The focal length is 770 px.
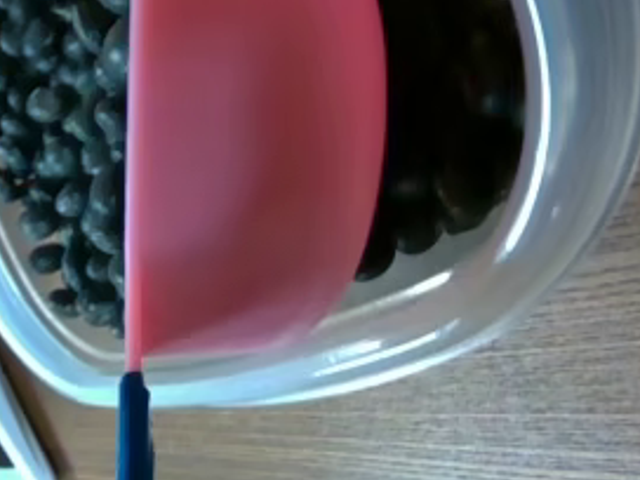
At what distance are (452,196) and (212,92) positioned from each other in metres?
0.04

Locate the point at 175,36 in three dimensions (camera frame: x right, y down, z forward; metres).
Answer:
(-0.019, -0.026, 0.098)

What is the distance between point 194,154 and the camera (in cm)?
9.9

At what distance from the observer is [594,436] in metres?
0.18

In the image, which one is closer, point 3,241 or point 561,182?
point 561,182

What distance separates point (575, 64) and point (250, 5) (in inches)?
1.60

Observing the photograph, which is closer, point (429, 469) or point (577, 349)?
point (577, 349)

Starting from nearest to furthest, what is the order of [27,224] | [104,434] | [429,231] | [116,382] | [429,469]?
1. [429,231]
2. [116,382]
3. [27,224]
4. [429,469]
5. [104,434]

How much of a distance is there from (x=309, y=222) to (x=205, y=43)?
2.8 cm

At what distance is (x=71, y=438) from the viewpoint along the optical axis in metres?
0.34

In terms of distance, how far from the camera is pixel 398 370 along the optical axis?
109 millimetres

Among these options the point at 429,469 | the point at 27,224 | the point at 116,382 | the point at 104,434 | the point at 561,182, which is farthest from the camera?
the point at 104,434

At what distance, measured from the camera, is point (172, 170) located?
0.322ft

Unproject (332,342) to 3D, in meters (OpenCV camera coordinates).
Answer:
(0.001, 0.016, 0.119)

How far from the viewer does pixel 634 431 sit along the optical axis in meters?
0.18

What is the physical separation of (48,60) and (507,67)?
0.322ft

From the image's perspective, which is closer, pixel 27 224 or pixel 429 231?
pixel 429 231

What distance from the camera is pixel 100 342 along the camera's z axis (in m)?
0.18

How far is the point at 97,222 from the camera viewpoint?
15.9 cm

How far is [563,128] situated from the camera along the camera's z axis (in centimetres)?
8.8

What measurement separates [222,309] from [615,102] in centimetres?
5.2

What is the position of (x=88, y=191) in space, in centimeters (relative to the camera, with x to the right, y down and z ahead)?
(-5.1, -1.1, 16.5)

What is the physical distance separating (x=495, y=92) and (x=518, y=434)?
0.348 feet
